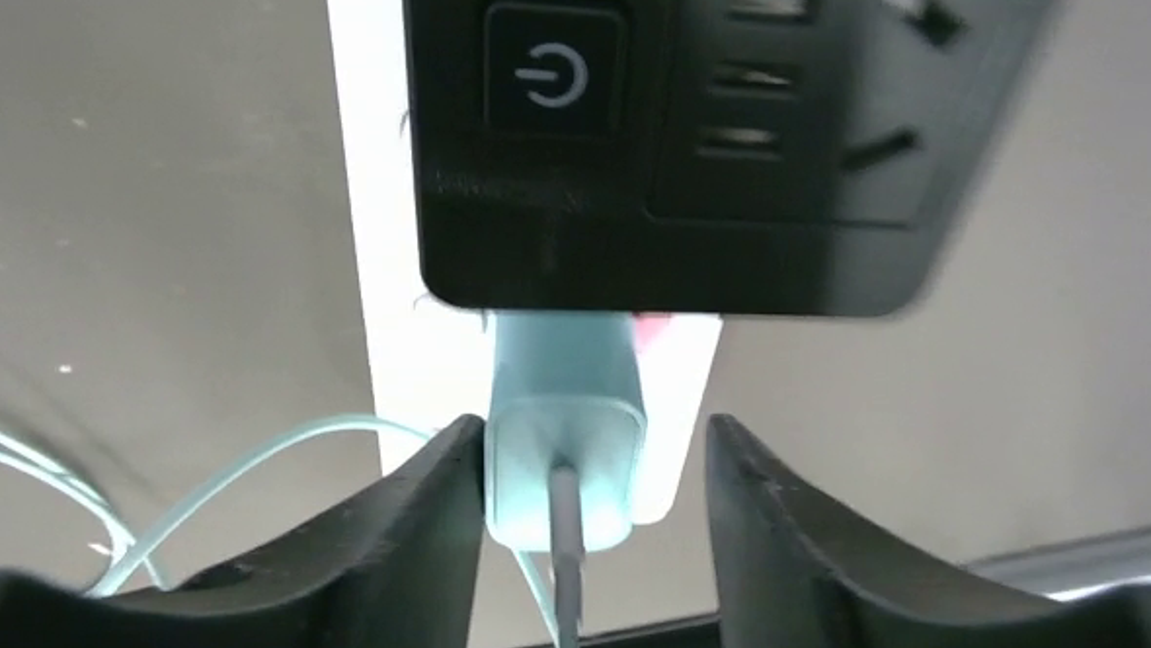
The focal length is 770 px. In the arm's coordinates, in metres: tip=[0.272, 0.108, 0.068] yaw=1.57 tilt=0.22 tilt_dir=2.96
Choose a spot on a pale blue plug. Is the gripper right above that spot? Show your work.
Pale blue plug: at (566, 391)
Spot straight below the gripper: (597, 428)
Offset right in the image ≈ -0.006 m
Offset up in the image ≈ 0.022 m
Image right, in the arm's axes = (cos(yaw), sin(yaw)) = (cos(1.57), sin(1.57)) = (0.001, 1.000)
Image up, in the arm's axes = (-sin(yaw), cos(yaw)) = (-1.000, 0.001)
Move = offset right × image right + offset up × image up = -0.006 × (0.001, 1.000) + 0.022 × (-1.000, 0.001) = (-0.022, -0.006) m
Target = tip + move = (0.272, 0.108) + (-0.022, -0.006) = (0.250, 0.102) m
Distance to move = √((-0.022)² + (-0.006)²) = 0.023 m
Lined up (within 0.02 m)? 0.023 ≥ 0.02, so no
